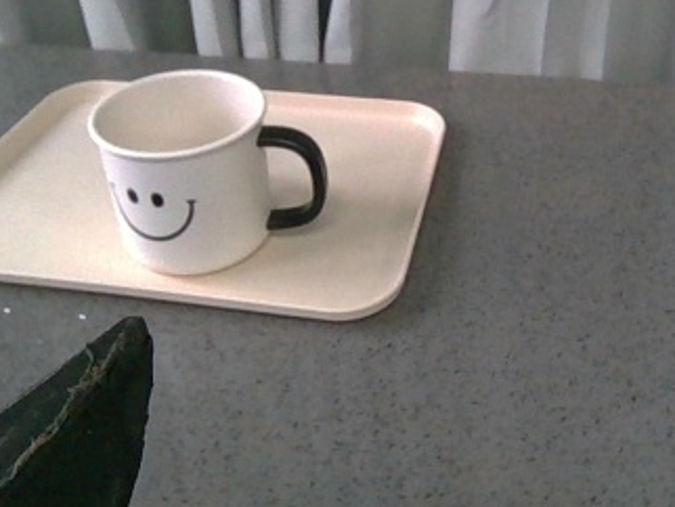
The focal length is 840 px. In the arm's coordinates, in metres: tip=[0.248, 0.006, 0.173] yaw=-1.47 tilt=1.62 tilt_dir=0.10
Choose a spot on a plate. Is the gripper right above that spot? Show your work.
Plate: pixel (357, 214)
Going straight down, the gripper lands: below the image
Error right in the image ~ -0.061 m
Error up in the image ~ 0.375 m
Image right, in the arm's axes = (cos(yaw), sin(yaw)) = (cos(-1.47), sin(-1.47)) = (0.101, -0.995)
Image up, in the arm's axes = (-sin(yaw), cos(yaw)) = (0.995, 0.101)
Move = error right * image right + error up * image up = -0.061 * (0.101, -0.995) + 0.375 * (0.995, 0.101) = (0.367, 0.099) m
Goal = tip + move = (0.248, 0.006) + (0.367, 0.099) = (0.615, 0.105) m
Distance to move = sqrt(0.367**2 + 0.099**2) = 0.380 m
Lined up (within 0.02 m)? 0.380 >= 0.02, so no
